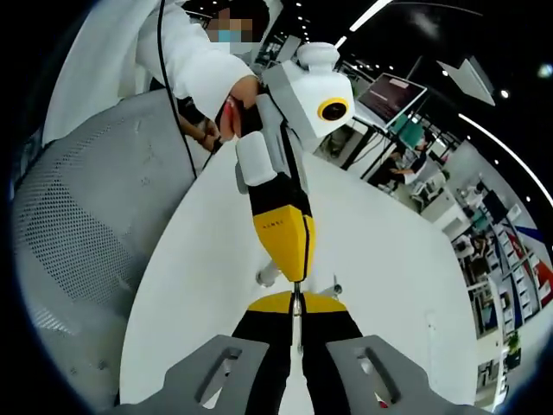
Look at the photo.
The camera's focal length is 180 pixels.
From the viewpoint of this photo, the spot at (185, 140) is 9.9 inches away.
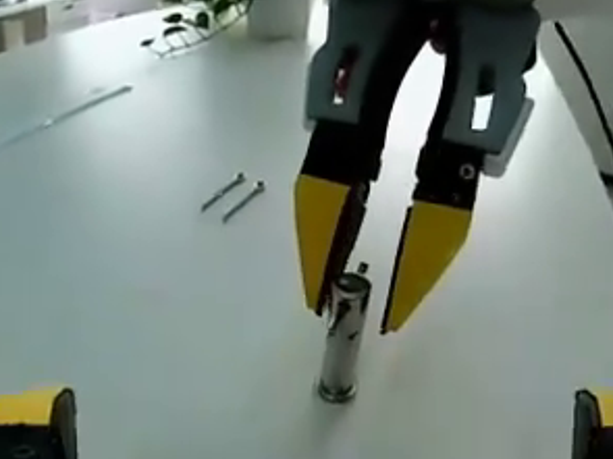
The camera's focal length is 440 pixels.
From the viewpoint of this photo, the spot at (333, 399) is 7.0 inches away.
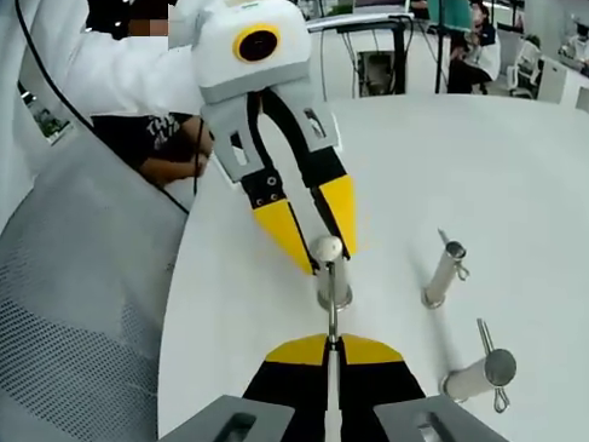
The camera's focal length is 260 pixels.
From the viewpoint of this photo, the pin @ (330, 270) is 5.5 inches away.
